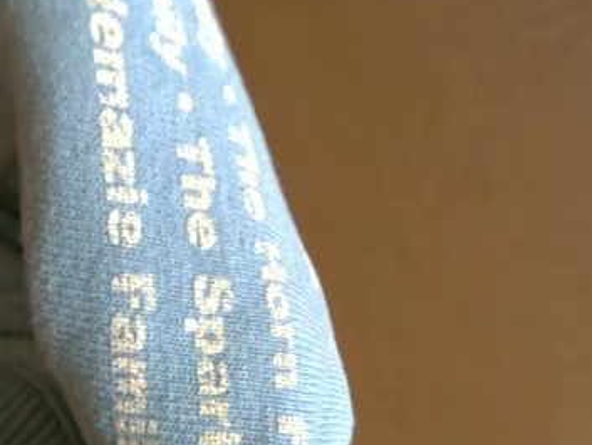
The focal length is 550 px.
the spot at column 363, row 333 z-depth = 14.6 inches
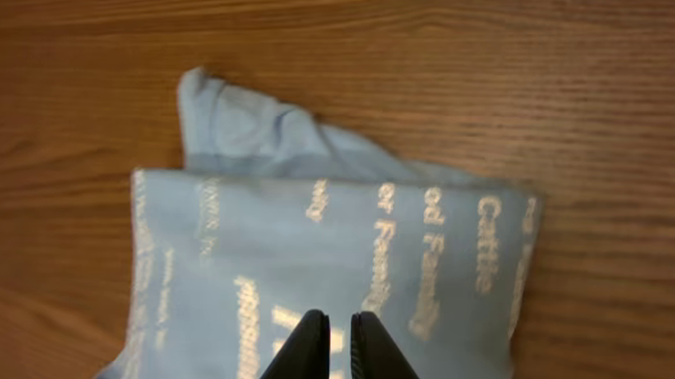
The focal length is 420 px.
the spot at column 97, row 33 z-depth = 11.9 inches
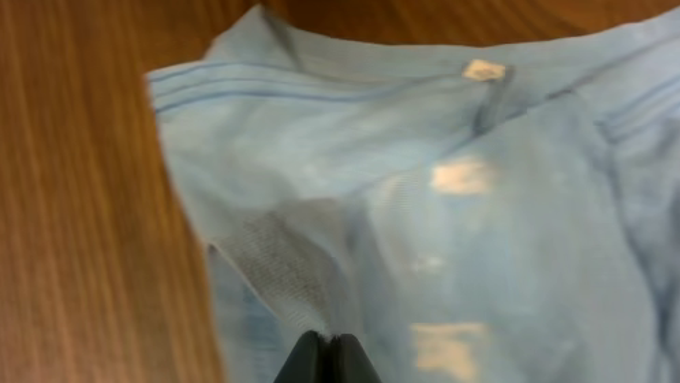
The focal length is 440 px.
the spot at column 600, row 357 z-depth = 5.1 inches
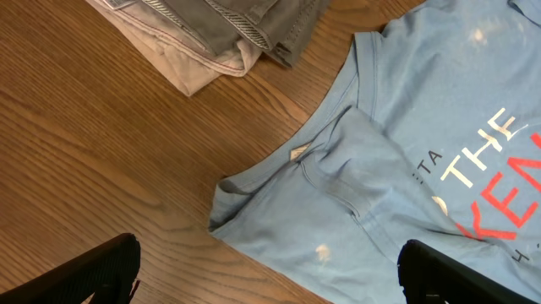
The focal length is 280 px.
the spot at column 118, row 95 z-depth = 10.8 inches
